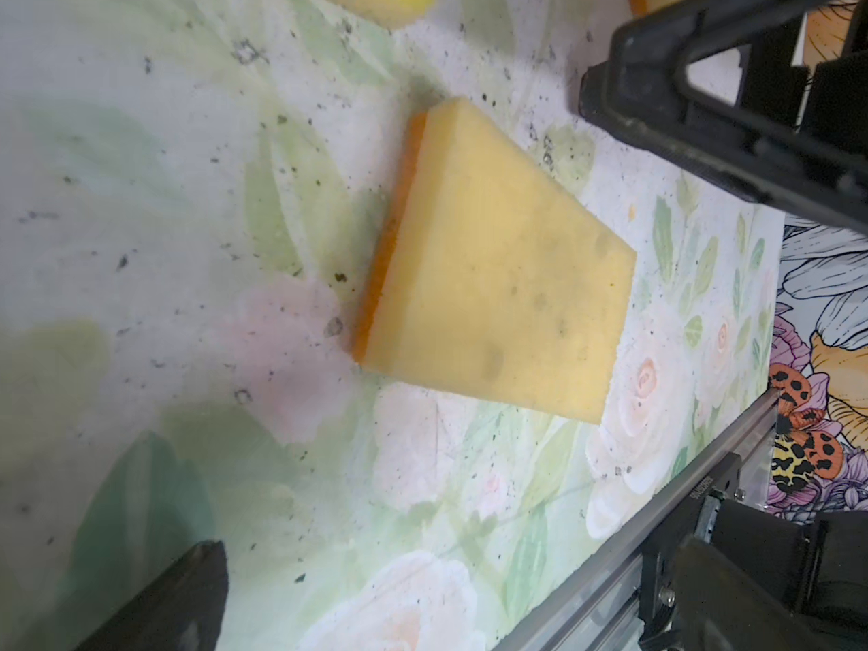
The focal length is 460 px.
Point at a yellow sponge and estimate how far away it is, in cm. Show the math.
Position in the image: (493, 310)
Edges: (473, 396), (529, 159)
Span in pixels = √((529 − 473)² + (396 − 159)²) = 244 px
Real span ≈ 6.8 cm
Depth = focal length × real span / span in pixels = 460 × 6.8 / 244 = 12.8 cm
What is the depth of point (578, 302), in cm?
16.6
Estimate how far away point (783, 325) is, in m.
0.582
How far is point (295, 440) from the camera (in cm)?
11.6
